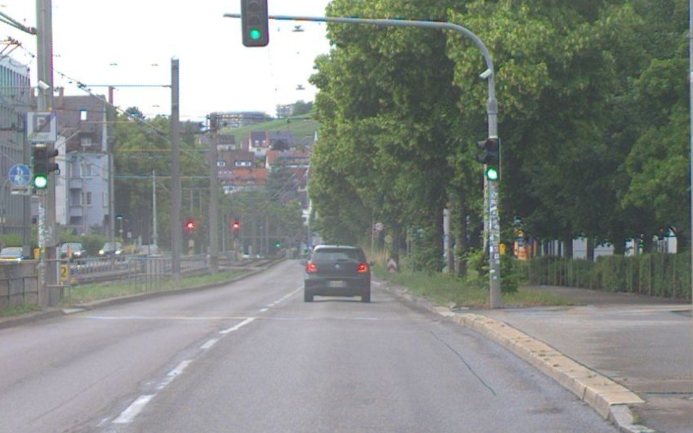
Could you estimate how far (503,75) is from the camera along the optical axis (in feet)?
190

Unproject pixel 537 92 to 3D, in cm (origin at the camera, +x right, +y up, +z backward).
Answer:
(386, 250, -5699)

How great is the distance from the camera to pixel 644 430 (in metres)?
19.1

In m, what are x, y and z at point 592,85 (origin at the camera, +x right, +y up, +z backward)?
(5.16, 2.73, -59.03)

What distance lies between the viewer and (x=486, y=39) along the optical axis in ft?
191

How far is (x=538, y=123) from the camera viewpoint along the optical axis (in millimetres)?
61238

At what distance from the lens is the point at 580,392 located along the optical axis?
23.2 meters

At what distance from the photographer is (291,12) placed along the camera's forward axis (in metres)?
53.4

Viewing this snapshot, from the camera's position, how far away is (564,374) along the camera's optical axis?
25590 millimetres

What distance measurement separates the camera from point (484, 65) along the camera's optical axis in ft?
190

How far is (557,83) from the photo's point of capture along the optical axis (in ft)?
186
